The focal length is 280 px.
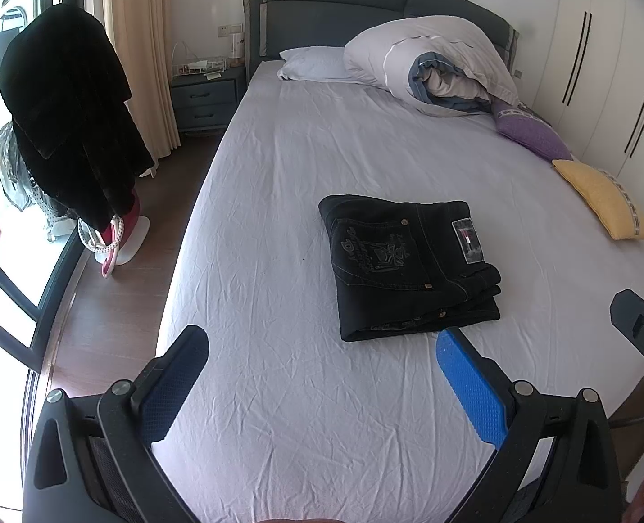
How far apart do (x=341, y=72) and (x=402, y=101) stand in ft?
1.271

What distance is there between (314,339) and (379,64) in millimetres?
1061

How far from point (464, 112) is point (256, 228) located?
1102 millimetres

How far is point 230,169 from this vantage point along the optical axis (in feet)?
1.977

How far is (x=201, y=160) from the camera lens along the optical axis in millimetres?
1715

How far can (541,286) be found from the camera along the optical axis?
438mm

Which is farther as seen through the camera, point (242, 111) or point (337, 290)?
point (242, 111)

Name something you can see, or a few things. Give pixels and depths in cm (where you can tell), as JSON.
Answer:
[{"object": "black coat", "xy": [69, 117]}, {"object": "bed", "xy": [312, 409], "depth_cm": 30.0}, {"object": "dark nightstand", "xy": [206, 103], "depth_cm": 153.8}]

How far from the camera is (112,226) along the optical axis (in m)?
0.974

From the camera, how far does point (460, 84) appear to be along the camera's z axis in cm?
92.1

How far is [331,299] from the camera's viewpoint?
1.322ft

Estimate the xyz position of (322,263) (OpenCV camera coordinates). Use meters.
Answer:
(0.000, 0.002, 0.447)

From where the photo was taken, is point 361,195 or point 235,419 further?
point 361,195

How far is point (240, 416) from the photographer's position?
0.286 meters

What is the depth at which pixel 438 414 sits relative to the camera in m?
0.297

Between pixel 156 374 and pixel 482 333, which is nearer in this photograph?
pixel 156 374

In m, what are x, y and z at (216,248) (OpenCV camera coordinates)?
(-0.178, -0.021, 0.450)

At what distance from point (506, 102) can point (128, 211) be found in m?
1.834
